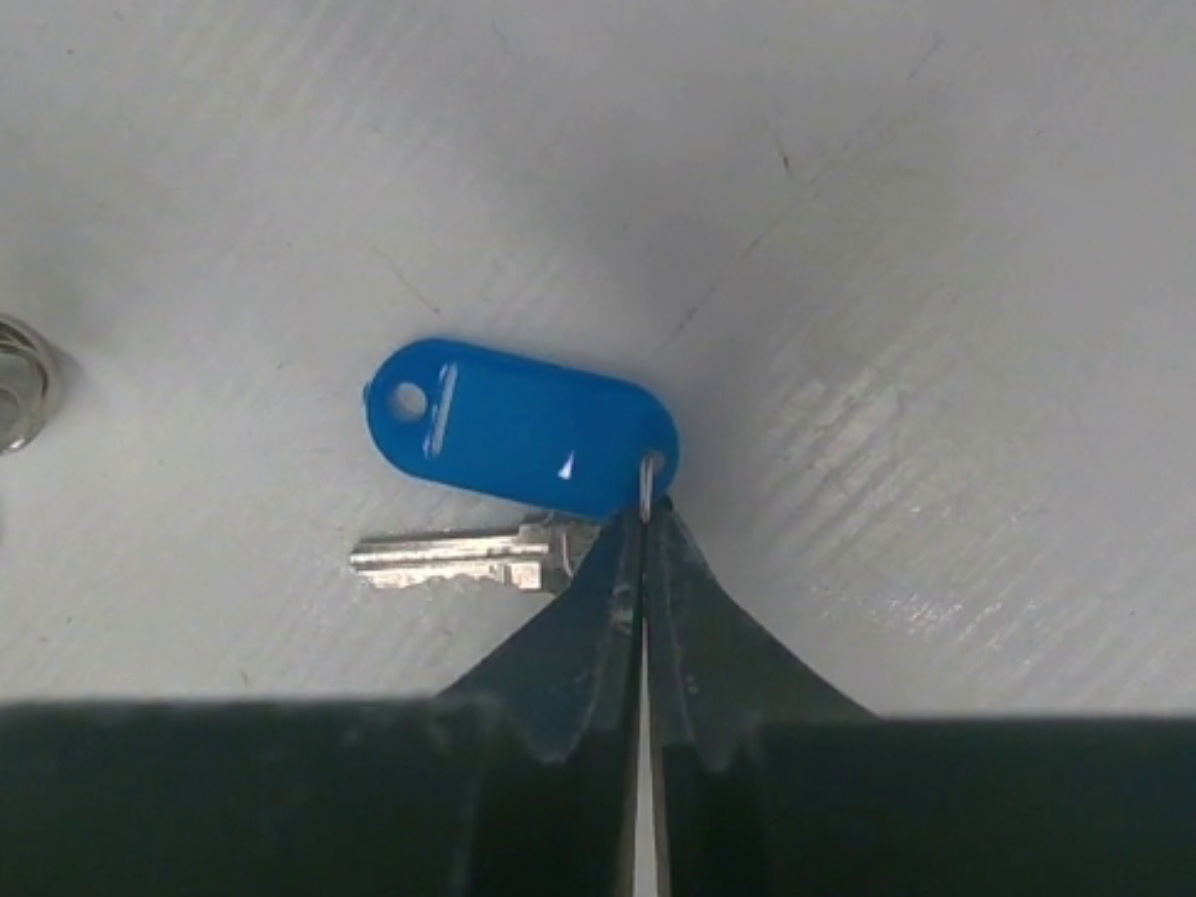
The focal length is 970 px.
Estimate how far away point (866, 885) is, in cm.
3.0
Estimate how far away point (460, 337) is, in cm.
15.1
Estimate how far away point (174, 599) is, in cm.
15.9
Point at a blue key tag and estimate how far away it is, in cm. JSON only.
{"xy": [465, 416], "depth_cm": 15.0}
